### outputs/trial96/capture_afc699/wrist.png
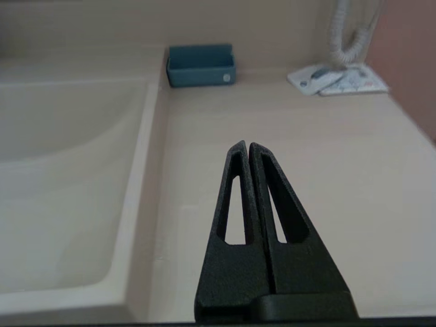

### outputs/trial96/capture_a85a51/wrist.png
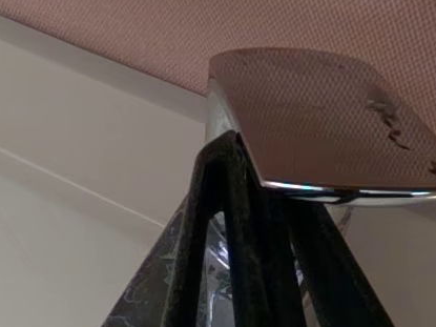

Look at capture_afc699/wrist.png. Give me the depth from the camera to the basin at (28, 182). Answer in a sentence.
It's about 443 mm away.
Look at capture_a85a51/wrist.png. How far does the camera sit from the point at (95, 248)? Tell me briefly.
Looks like 302 mm.
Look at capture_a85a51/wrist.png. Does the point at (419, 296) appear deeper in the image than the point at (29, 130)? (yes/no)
no
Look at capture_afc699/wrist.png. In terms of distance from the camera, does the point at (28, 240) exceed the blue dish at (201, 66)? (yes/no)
no
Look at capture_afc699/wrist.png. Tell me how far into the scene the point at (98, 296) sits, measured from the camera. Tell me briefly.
Depth: 222 mm.
